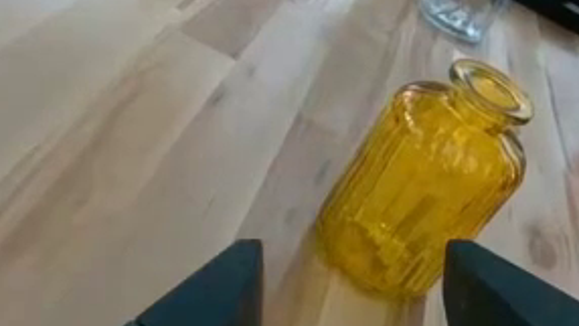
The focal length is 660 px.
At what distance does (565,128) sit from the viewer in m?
0.493

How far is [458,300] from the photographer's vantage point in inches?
3.81

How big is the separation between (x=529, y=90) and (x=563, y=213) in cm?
15.4

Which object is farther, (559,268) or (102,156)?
(559,268)

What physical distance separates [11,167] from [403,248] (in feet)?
0.512

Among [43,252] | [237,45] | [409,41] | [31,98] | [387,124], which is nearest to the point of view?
[43,252]

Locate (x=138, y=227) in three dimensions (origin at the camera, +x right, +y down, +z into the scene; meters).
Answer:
(-0.058, 0.025, 0.255)

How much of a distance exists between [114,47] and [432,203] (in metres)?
0.182

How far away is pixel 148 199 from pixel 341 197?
8.1cm

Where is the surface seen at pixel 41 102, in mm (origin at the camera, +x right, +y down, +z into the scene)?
(-107, -26, 284)

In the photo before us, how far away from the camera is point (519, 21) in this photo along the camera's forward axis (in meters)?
0.637

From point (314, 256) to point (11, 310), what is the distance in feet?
0.405

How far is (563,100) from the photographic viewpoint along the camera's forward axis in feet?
1.750

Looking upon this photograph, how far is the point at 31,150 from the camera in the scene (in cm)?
26.1

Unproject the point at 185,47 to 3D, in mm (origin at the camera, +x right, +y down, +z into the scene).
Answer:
(-57, -63, 361)

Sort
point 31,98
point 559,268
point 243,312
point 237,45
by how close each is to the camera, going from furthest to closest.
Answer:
point 237,45 > point 559,268 > point 31,98 > point 243,312

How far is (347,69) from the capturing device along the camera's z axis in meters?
0.420

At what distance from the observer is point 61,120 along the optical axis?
28.0 centimetres

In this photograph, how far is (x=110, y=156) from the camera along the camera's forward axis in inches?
10.90

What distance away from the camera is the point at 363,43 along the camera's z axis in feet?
1.500

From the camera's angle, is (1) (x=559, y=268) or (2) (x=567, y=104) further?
(2) (x=567, y=104)

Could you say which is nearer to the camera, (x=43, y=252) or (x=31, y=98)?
(x=43, y=252)
